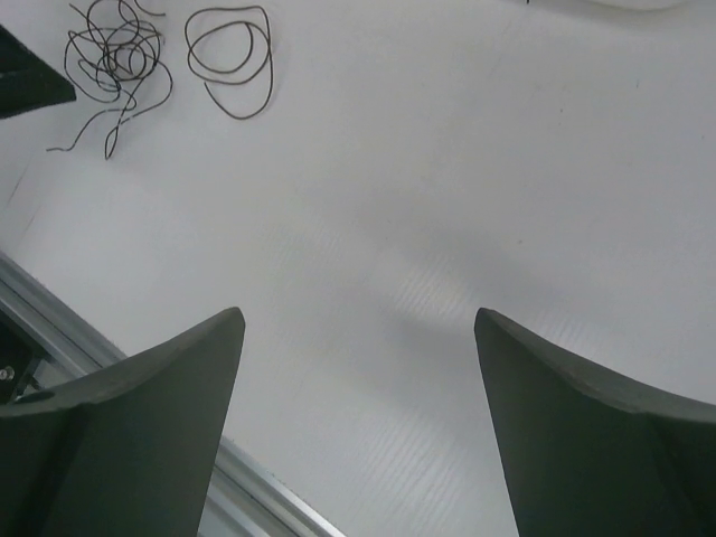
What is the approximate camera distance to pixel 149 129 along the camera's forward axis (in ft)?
1.372

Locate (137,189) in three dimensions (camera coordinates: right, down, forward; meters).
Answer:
(-0.212, -0.081, 0.414)

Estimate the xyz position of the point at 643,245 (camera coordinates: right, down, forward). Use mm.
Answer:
(194, -20, 295)

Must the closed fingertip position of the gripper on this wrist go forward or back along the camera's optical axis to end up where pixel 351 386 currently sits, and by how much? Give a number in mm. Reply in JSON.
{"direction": "forward", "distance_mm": 190}

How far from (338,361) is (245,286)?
0.103 m

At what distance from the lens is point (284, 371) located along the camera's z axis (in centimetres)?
35.5

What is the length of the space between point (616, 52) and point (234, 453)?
42.8cm

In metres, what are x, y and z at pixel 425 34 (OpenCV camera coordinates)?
(0.054, -0.196, 0.353)

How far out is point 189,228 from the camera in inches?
15.50

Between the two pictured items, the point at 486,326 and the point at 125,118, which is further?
the point at 125,118

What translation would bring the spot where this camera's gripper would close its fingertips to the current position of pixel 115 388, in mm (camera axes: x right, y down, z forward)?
(-44, 4, -68)

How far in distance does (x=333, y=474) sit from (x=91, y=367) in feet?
0.834

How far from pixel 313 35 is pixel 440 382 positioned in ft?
1.022

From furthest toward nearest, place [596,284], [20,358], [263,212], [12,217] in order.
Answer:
[12,217] > [20,358] > [263,212] > [596,284]

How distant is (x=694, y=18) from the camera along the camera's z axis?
30.2cm

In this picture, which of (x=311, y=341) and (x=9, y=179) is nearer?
(x=311, y=341)

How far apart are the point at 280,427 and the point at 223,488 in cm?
7.4

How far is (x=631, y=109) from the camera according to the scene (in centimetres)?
30.6

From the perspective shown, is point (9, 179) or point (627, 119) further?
point (9, 179)

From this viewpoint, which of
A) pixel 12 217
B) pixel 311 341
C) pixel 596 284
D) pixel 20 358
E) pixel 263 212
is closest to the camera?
pixel 596 284

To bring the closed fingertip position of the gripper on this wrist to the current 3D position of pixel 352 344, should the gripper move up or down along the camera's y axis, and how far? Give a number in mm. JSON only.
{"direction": "down", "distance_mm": 37}

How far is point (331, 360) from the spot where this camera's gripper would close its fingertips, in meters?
0.204

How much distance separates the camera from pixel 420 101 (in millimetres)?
348

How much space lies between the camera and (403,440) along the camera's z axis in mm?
325

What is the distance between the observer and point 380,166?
0.351 m

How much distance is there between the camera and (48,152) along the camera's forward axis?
1.479ft

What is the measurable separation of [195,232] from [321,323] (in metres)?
0.147
